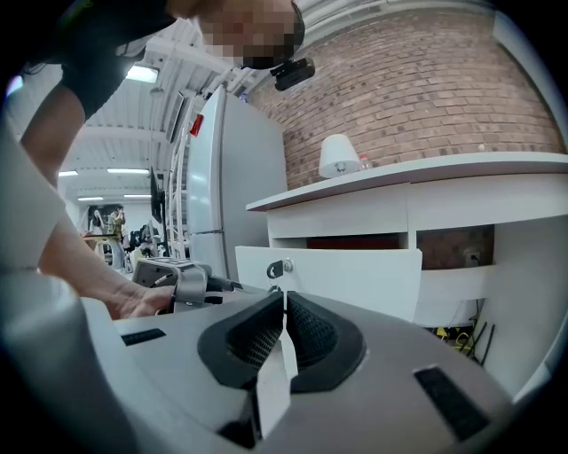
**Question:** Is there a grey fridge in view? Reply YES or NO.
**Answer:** YES

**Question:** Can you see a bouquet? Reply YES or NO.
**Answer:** NO

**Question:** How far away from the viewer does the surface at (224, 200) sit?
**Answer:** 0.548 m

